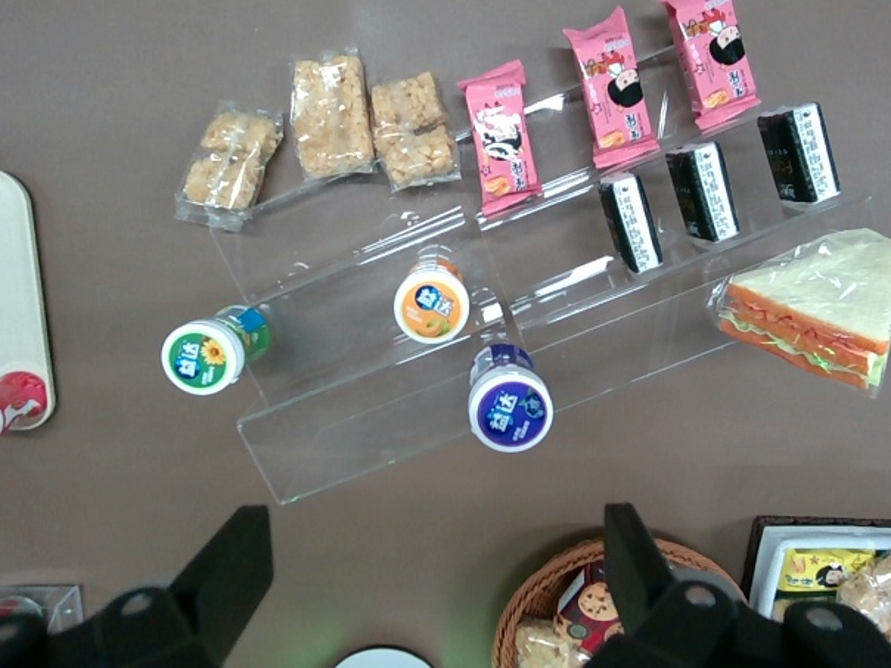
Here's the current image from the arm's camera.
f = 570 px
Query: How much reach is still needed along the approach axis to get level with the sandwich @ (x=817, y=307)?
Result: 232 millimetres
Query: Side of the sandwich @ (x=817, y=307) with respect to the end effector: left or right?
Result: Right
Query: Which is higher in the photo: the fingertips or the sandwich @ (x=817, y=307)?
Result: The sandwich @ (x=817, y=307)
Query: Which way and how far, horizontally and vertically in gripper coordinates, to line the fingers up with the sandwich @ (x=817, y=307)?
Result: Right: 237 millimetres and up: 29 millimetres
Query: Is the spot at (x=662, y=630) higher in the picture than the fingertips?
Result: No
